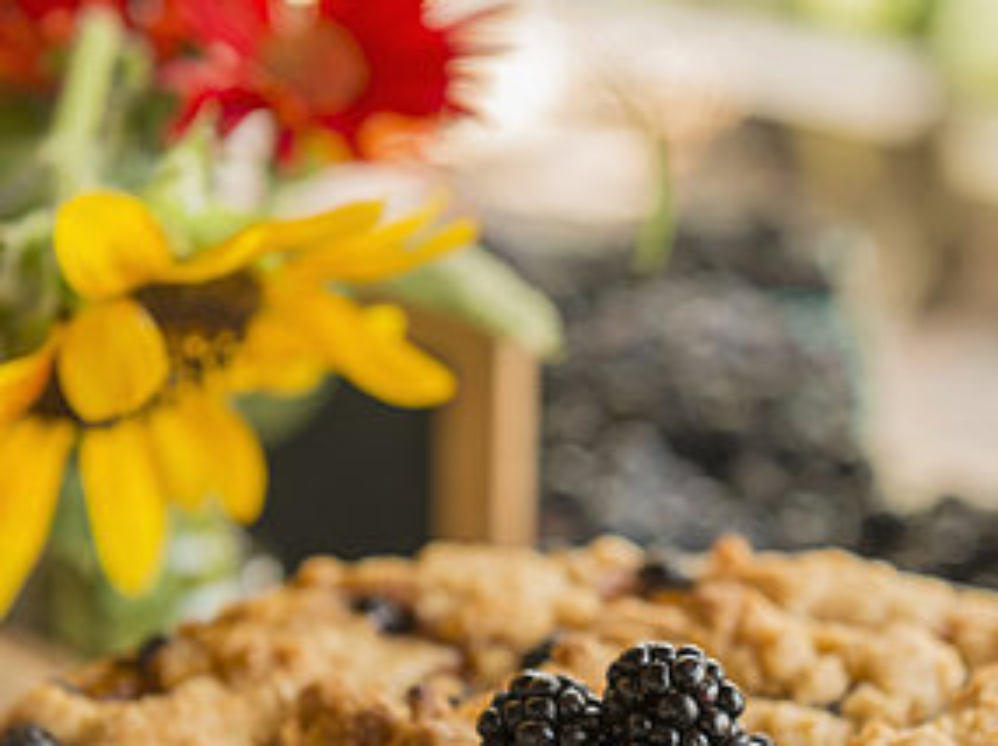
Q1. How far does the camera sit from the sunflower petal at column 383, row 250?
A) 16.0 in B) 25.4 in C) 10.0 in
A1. B

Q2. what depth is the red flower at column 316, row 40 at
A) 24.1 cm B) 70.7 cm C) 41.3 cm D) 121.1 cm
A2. B

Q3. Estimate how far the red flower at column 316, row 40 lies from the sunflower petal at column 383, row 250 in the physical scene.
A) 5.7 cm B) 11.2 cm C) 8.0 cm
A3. C

